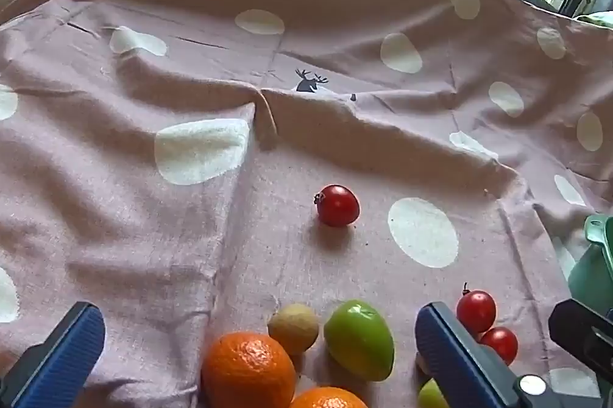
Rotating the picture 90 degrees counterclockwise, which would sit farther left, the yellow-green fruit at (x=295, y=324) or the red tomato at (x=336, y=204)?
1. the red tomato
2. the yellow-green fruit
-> 1
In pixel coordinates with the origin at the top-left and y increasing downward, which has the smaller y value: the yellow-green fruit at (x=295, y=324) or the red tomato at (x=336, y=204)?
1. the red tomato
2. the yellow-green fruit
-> 1
